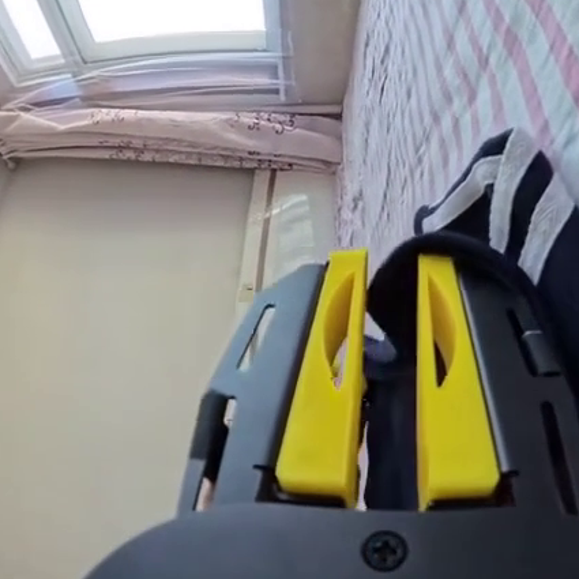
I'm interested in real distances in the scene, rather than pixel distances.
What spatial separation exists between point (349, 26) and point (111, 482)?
291.1cm

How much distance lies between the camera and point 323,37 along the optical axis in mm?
1786

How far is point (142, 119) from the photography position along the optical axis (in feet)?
7.578

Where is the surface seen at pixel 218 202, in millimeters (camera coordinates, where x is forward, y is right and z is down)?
(2630, -506, -593)

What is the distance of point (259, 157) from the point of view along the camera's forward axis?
251.7cm

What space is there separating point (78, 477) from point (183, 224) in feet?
5.875

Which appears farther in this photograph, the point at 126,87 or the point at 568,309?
the point at 126,87

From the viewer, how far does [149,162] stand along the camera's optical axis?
277.6cm

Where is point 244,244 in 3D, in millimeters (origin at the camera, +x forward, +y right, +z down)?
(2473, -294, -285)

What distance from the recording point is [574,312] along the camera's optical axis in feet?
0.369

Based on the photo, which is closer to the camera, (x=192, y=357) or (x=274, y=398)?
(x=274, y=398)

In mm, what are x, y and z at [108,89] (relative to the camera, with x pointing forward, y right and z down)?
(2370, -1349, -1336)

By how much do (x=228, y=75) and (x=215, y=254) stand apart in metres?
1.166

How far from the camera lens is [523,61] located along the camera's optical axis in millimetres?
163

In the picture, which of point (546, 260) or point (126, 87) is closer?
point (546, 260)

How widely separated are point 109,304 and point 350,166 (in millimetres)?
1799

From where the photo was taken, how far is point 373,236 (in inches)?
37.95

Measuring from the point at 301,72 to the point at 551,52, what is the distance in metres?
2.249

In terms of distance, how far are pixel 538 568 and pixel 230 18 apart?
2741 mm

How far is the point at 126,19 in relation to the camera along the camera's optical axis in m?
2.159

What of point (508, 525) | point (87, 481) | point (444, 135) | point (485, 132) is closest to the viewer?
point (508, 525)

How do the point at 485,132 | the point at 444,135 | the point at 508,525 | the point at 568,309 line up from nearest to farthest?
1. the point at 508,525
2. the point at 568,309
3. the point at 485,132
4. the point at 444,135

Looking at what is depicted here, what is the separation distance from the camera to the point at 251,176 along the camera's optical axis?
266.9 centimetres
